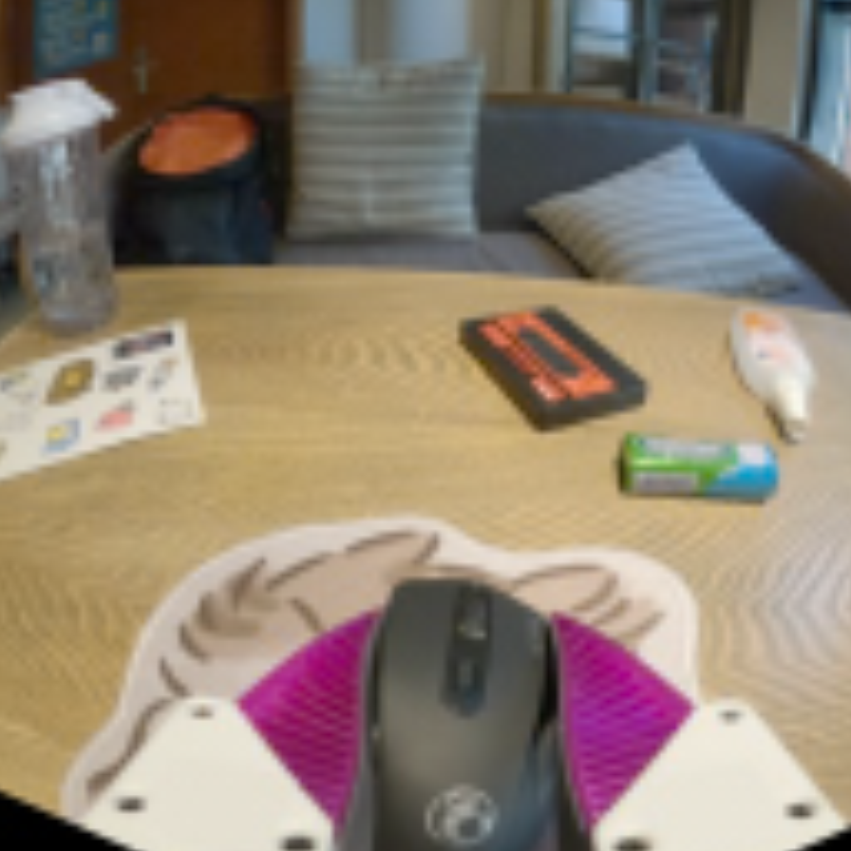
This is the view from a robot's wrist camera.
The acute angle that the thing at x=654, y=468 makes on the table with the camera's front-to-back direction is 79 deg.
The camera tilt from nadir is 53 deg.
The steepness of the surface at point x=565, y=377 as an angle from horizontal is 1 deg.
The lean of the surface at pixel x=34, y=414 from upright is 90 deg.
